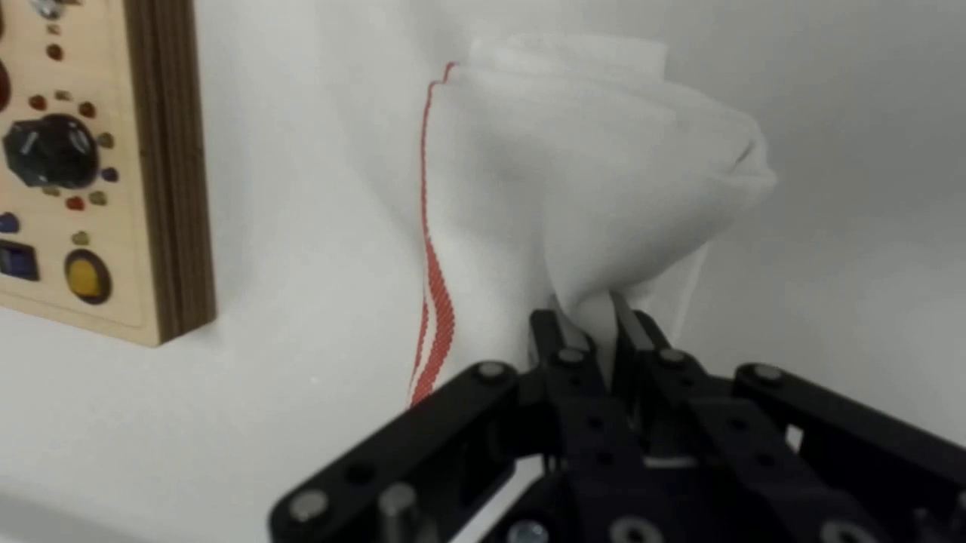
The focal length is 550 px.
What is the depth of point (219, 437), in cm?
27.1
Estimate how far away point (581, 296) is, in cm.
15.3
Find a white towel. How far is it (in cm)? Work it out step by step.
Location: (595, 167)
Edge pixels: (422, 215), (722, 229)
Size in the image = √((722 - 422)² + (229 - 215)²) = 300 px
Real size ≈ 8.6 cm
Depth = focal length · real size / size in the image = 550 · 8.6 / 300 = 15.8 cm
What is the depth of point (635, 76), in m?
0.16
